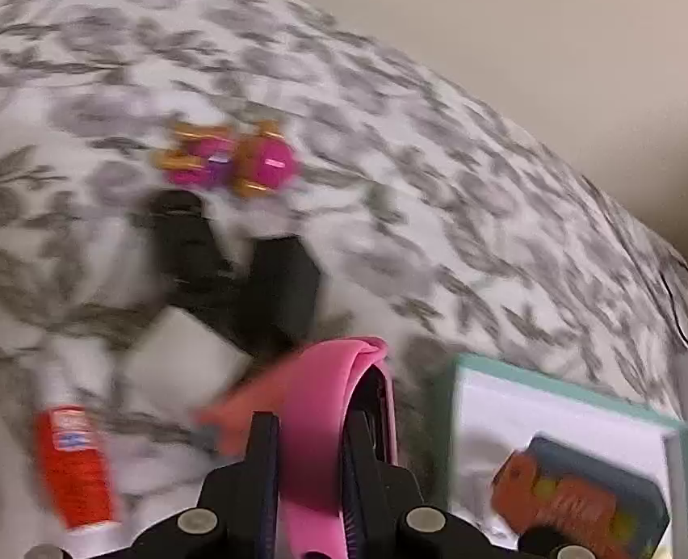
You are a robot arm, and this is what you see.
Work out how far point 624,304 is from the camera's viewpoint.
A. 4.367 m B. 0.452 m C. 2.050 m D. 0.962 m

B.

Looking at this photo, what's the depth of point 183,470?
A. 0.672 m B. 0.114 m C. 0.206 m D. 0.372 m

C.

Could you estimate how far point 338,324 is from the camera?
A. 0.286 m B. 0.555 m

A.

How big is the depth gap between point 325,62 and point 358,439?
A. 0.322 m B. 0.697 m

A.

